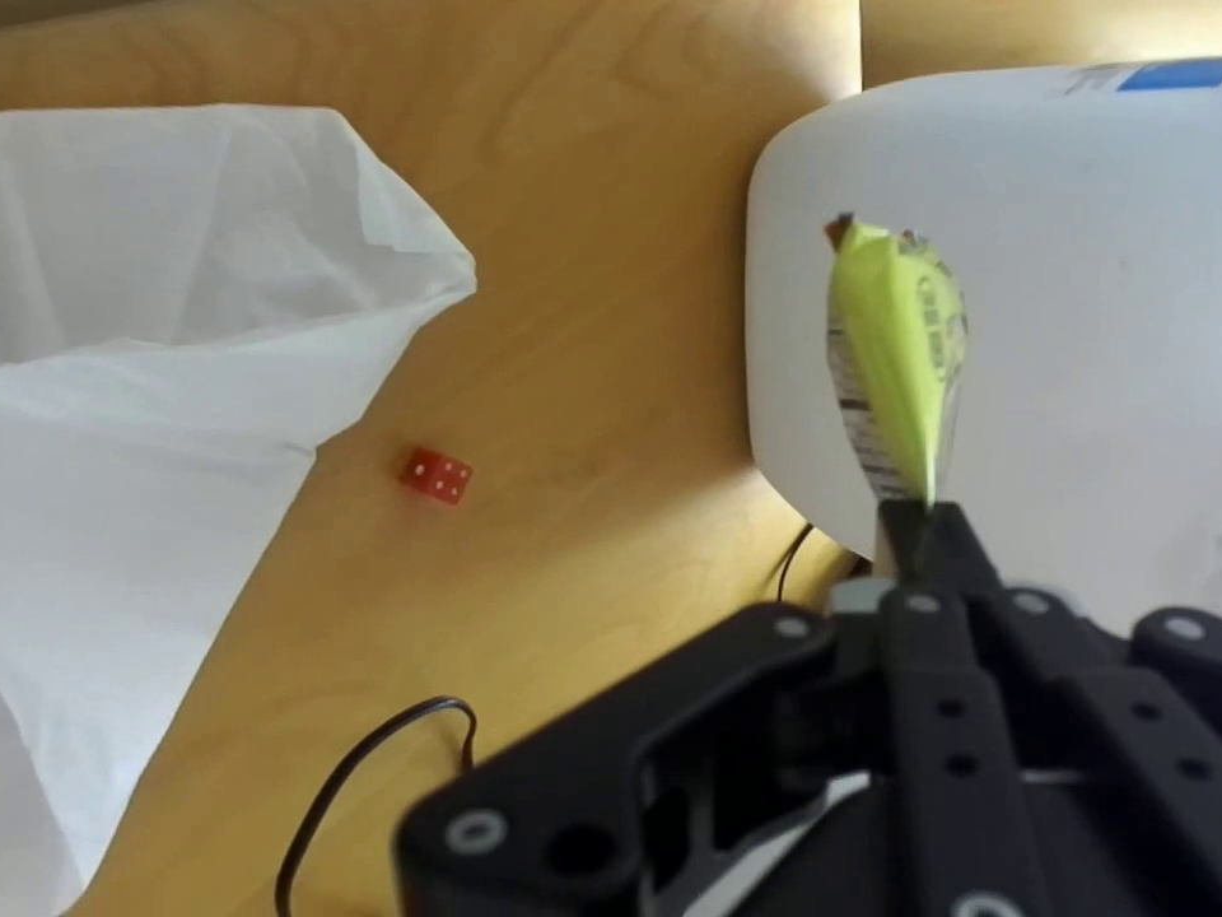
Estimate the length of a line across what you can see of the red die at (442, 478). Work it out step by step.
Actual size ≈ 2.2 cm
Edge pixels: (405, 461), (465, 489)
Apparent size = √((465 − 405)² + (489 − 461)²) = 66 px
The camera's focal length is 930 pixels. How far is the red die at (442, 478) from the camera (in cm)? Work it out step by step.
Depth = focal length × actual size / apparent size = 930 × 2.2 / 66 = 31.0 cm
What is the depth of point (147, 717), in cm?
25.2
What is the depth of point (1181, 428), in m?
0.305
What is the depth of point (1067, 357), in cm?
32.7
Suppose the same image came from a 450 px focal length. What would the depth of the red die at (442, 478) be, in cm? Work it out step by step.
Depth = focal length × actual size / apparent size = 450 × 2.2 / 66 = 15.0 cm
